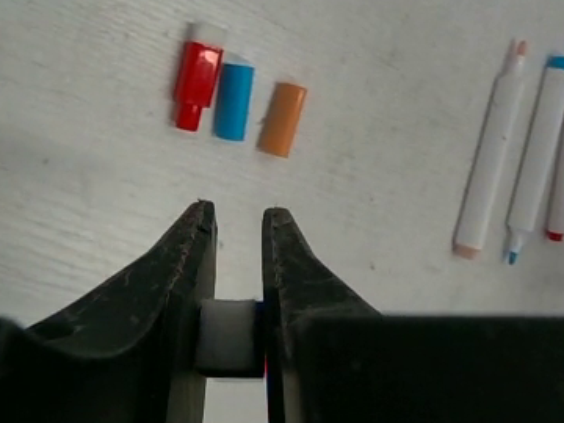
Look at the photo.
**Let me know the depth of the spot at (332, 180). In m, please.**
0.281 metres.

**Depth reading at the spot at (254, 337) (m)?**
0.108 metres.

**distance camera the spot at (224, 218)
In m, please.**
0.263 metres.

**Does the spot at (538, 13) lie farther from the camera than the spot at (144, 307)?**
Yes.

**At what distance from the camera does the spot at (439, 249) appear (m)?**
0.320 metres.

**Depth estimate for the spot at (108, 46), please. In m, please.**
0.223 metres.

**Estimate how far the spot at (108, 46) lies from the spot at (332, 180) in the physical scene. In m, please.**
0.115 metres.

